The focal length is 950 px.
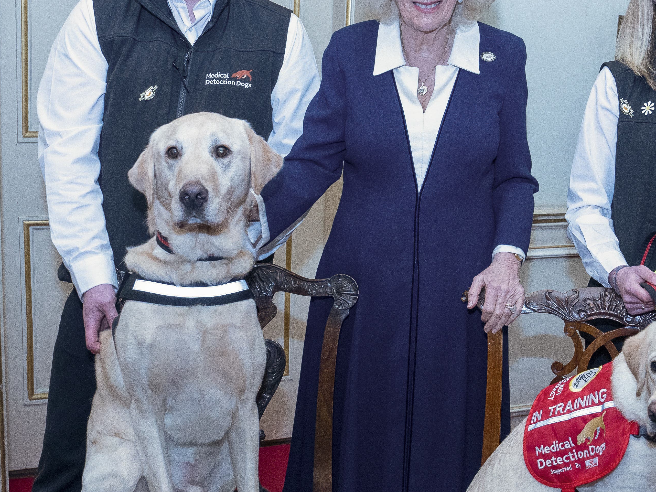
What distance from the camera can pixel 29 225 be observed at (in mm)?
3124

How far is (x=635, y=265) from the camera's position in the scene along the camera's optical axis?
1900 millimetres

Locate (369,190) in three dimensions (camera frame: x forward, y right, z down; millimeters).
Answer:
(1901, 85, -112)

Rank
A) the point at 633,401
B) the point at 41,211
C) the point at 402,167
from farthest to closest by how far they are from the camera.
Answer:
the point at 41,211, the point at 402,167, the point at 633,401

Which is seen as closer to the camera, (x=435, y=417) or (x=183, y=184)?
(x=183, y=184)

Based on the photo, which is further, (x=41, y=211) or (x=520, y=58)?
(x=41, y=211)

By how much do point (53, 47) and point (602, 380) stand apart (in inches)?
49.9

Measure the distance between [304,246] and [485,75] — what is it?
1593mm

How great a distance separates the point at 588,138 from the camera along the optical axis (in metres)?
2.02

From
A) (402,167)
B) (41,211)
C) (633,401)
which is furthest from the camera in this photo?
(41,211)

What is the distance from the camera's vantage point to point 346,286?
70.5 inches

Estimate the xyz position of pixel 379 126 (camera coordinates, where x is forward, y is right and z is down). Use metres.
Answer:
(1.86, 0.10, -0.24)

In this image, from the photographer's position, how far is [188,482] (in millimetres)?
1707

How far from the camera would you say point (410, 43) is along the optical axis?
1.91m

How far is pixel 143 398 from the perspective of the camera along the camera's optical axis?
5.20 feet

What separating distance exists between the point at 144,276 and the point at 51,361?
4.89 ft

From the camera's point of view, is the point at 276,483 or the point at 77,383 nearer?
the point at 77,383

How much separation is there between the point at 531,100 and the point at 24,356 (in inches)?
75.0

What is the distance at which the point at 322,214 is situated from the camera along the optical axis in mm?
3425

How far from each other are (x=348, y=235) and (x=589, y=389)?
612 mm

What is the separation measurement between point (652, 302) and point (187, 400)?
0.88 m

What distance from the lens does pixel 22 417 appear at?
3.26 m

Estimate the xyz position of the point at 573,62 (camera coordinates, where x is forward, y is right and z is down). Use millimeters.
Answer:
(3185, 831, -621)
